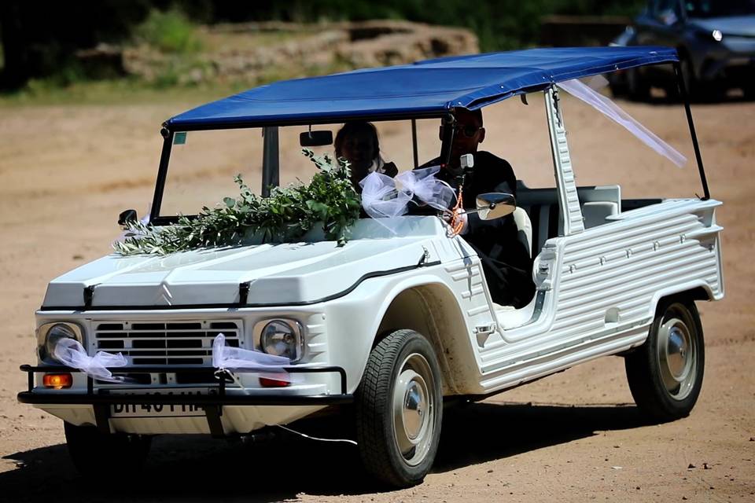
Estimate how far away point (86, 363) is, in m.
11.531
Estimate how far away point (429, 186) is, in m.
13.047
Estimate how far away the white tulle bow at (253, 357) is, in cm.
1116.4
